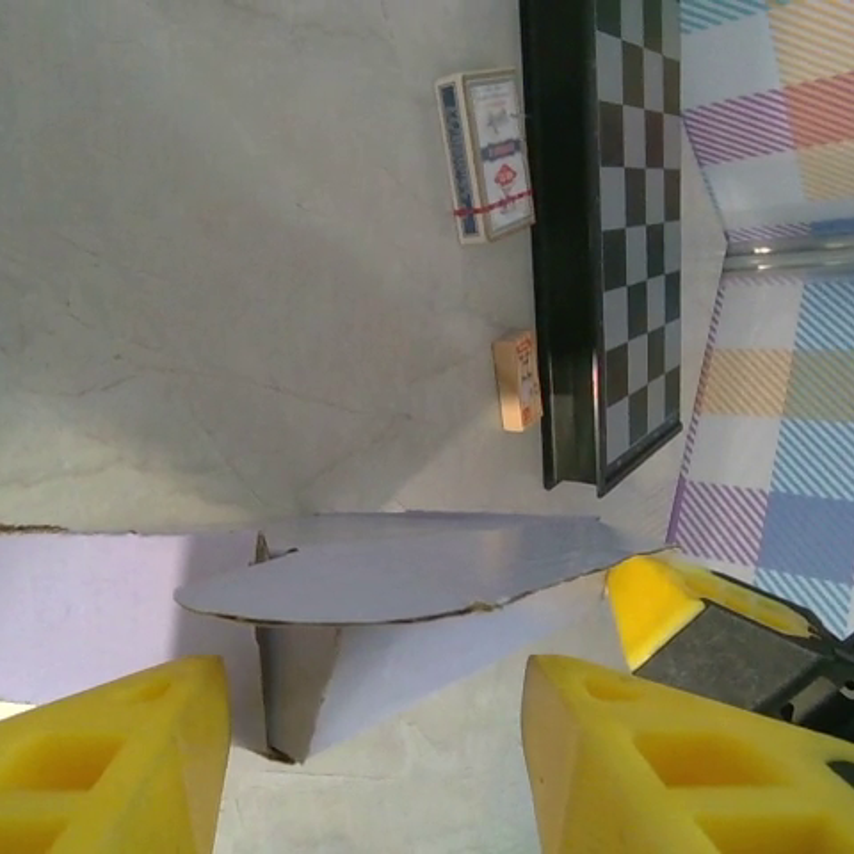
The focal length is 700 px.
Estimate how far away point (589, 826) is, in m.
0.07
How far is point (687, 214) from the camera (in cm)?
71.3
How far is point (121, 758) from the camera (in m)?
0.07
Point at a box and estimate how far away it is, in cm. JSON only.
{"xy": [481, 105], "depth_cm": 37.4}
